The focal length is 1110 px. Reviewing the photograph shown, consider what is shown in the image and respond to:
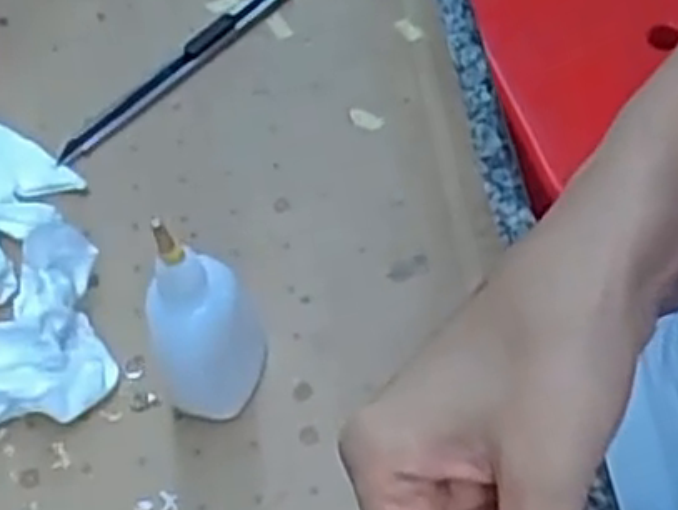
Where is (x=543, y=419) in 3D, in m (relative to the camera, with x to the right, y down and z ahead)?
(0.050, 0.040, 0.275)

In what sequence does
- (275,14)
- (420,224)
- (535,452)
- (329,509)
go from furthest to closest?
(275,14) → (420,224) → (329,509) → (535,452)

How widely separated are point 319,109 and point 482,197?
81mm

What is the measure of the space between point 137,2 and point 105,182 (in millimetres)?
113

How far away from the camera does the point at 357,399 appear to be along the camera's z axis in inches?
15.98

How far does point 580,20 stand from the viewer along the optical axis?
1.010 m

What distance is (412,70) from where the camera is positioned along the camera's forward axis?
49.3cm

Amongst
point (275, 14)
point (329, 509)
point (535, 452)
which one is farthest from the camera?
point (275, 14)

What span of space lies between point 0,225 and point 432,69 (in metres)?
0.198

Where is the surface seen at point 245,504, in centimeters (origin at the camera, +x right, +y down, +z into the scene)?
(-3.2, 8.5, 39.2)

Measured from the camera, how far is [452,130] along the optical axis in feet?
1.583

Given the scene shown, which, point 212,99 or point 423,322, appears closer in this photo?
point 423,322

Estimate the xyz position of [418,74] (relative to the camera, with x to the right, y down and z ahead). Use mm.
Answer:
(36, -81, 492)

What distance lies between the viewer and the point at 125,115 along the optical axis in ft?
1.583

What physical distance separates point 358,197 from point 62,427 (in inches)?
5.73

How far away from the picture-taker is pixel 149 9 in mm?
531

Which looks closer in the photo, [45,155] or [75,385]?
[75,385]

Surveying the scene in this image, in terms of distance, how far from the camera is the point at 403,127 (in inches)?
18.81

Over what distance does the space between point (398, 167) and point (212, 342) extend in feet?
0.434

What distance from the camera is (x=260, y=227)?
45.1cm

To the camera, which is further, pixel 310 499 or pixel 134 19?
pixel 134 19

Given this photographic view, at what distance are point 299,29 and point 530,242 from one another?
24.2cm

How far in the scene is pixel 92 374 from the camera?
0.410 meters
